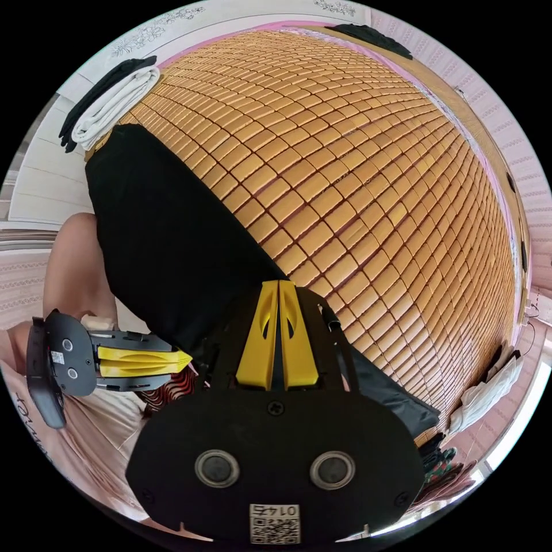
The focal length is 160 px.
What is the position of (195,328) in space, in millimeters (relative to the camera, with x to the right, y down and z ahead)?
(-105, 60, 188)

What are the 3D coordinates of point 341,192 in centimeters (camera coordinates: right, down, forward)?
(8.0, -10.9, 17.2)

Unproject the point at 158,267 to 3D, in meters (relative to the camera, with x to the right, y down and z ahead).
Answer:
(-0.156, -0.019, 0.178)

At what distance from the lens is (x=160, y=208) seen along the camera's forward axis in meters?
0.170

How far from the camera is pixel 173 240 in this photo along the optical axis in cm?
17.5

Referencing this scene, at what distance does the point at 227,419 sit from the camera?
0.040 metres

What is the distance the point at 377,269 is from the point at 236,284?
0.573 feet

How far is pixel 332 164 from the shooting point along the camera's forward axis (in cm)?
16.9

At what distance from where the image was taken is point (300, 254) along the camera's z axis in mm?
181

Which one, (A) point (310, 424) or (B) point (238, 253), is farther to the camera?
(B) point (238, 253)

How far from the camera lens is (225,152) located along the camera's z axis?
0.555ft

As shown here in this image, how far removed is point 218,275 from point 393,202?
25.1cm

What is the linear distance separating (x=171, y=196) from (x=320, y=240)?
20.1 centimetres

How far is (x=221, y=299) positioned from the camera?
182mm

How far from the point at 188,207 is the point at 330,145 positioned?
20.5cm

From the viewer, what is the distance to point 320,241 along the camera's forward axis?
0.586 ft

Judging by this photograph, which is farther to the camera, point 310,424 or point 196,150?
point 196,150

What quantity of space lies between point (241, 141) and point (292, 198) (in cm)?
11.4

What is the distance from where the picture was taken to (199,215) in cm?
17.2

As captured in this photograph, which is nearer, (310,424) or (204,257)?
(310,424)

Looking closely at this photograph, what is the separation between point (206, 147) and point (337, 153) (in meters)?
0.183
